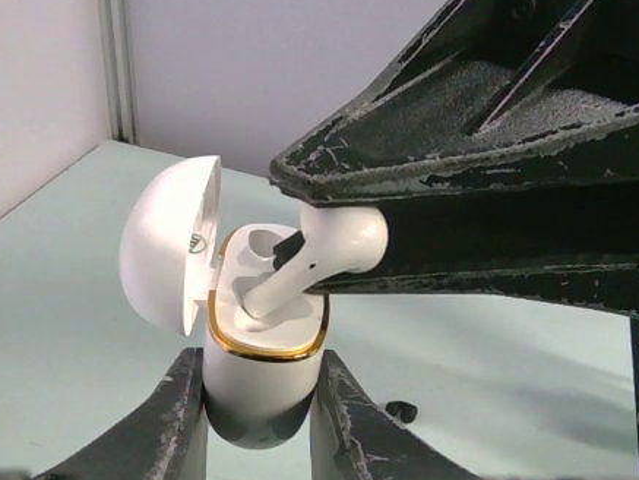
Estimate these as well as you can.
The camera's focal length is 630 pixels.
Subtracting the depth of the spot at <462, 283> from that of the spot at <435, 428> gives 41 centimeters.
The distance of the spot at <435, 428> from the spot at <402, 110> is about 46 centimeters.
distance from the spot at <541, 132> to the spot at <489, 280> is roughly 3 centimeters
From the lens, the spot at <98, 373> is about 55 centimeters away.
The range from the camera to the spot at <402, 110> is 13 centimeters.
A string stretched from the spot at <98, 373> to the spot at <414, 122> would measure 50 centimeters.
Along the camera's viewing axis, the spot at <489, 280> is 13 centimeters out.
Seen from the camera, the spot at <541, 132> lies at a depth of 12 centimeters.
